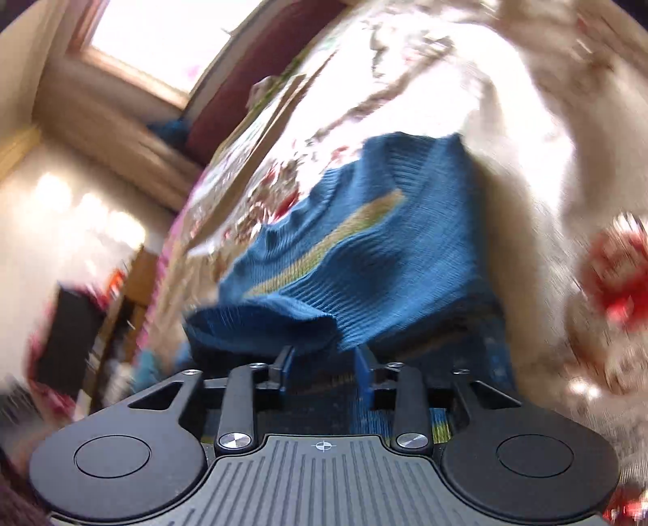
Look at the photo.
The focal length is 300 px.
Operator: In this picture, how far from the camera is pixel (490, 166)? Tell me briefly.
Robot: It's about 0.161 m away.
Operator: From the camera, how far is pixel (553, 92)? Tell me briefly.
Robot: 0.118 m, roughly.
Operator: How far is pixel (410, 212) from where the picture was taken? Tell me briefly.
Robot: I'd estimate 0.182 m.
